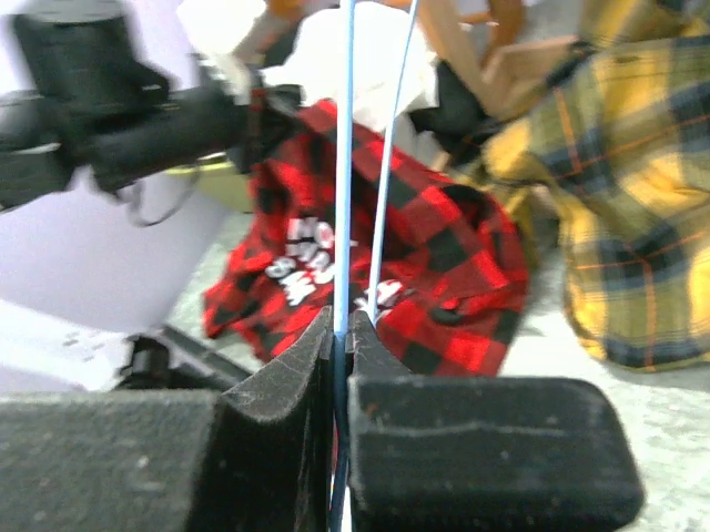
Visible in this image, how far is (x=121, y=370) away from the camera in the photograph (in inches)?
21.06

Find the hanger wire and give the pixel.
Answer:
[345,166]

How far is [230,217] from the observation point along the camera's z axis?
913 millimetres

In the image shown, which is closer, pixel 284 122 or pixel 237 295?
pixel 284 122

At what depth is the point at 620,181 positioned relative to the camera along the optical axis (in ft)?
1.12

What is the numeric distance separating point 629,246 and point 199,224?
792 mm

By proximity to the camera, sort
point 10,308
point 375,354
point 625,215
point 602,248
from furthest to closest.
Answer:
1. point 10,308
2. point 602,248
3. point 625,215
4. point 375,354

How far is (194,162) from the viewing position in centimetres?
36.7

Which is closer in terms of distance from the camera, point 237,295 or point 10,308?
point 10,308

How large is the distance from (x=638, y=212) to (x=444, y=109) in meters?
0.27

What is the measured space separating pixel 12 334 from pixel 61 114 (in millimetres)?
303

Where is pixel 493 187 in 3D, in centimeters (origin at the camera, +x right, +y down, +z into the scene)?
(13.9, -8.1, 46.8)

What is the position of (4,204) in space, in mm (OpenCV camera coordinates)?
(-273, -44, 328)

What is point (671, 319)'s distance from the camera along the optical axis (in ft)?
1.09

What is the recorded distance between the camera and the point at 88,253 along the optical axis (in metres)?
0.77

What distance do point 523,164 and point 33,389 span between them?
2.804 ft

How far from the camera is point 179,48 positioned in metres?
0.84

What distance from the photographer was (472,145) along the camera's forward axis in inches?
19.36
